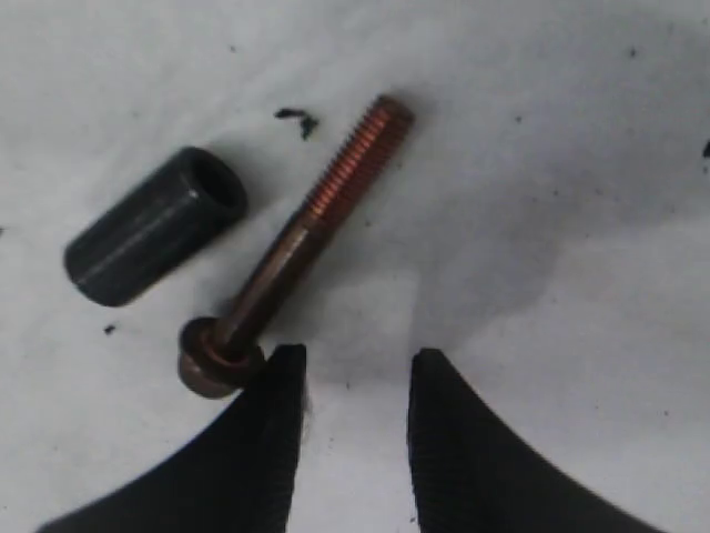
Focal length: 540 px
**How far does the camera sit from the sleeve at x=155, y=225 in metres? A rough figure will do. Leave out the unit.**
0.10

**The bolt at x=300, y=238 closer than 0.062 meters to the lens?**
nope

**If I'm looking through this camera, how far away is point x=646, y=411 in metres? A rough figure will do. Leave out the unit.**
0.13

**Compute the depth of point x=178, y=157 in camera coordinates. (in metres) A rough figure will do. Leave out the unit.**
0.10

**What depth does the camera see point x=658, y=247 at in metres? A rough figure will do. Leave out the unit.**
0.12

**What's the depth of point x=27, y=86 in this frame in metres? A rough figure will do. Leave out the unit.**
0.11

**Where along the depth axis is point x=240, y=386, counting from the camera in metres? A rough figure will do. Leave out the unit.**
0.12

